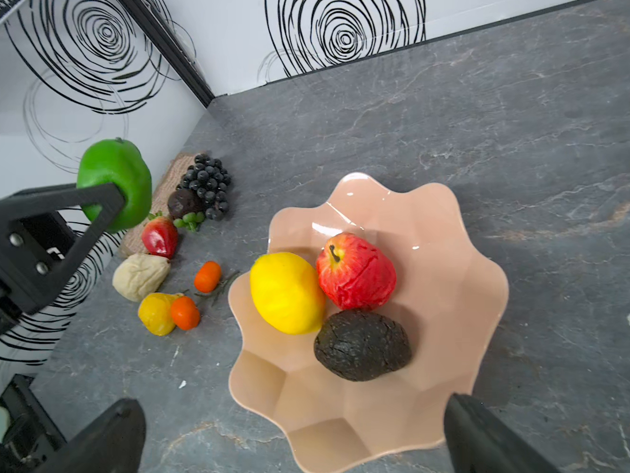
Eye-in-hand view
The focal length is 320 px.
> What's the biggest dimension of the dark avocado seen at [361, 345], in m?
about 0.077 meters
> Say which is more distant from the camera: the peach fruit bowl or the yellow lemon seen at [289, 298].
the yellow lemon
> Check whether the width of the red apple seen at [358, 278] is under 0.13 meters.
yes
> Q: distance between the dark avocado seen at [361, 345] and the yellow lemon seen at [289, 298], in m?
about 0.077 meters
